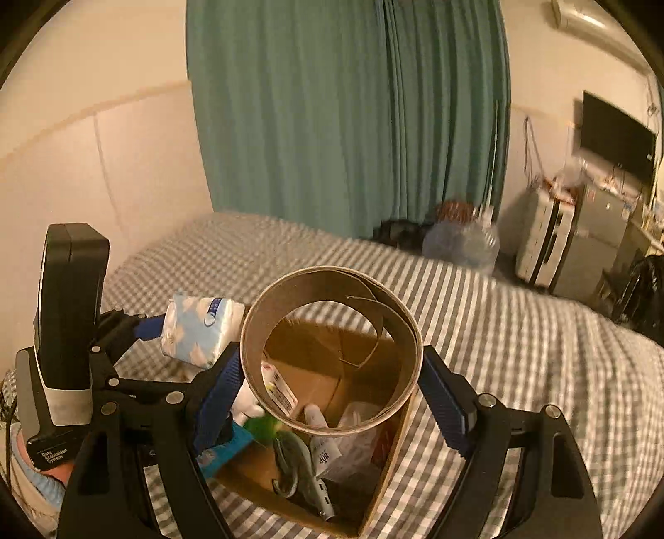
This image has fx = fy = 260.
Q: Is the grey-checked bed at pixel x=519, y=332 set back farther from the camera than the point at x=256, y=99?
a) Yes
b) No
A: b) No
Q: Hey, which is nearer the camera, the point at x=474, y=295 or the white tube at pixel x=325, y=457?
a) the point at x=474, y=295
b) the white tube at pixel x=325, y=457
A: b) the white tube at pixel x=325, y=457
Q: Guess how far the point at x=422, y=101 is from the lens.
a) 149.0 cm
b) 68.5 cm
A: a) 149.0 cm
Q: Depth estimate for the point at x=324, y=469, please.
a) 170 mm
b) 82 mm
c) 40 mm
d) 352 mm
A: a) 170 mm
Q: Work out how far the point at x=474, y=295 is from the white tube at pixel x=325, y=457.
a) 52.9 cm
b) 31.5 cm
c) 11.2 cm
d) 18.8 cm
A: b) 31.5 cm
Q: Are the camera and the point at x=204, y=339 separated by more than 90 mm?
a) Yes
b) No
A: a) Yes
